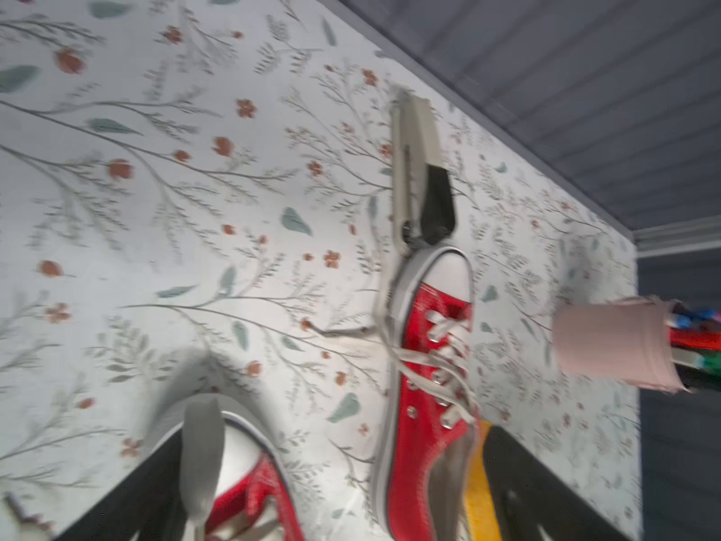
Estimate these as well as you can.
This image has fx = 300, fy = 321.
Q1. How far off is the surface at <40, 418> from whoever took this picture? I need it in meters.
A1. 0.165 m.

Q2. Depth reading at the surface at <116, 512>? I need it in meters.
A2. 0.059 m.

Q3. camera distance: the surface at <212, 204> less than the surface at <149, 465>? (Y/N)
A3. N.

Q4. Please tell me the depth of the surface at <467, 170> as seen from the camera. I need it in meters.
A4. 0.392 m.

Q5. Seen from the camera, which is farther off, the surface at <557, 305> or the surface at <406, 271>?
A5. The surface at <557, 305>.

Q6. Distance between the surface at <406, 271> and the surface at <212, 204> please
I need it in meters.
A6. 0.182 m.

